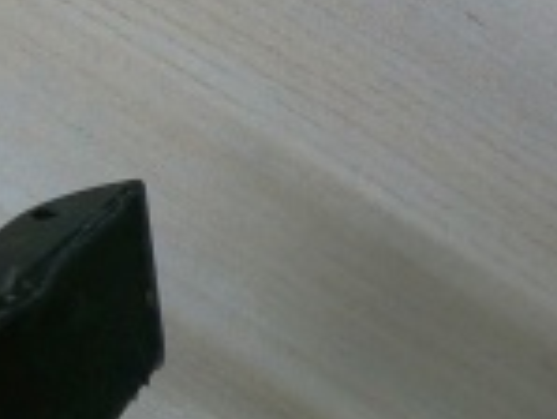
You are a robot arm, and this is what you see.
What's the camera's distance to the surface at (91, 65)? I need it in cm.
13.4
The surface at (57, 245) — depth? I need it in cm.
7.9
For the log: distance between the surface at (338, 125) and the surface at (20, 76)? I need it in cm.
4.9
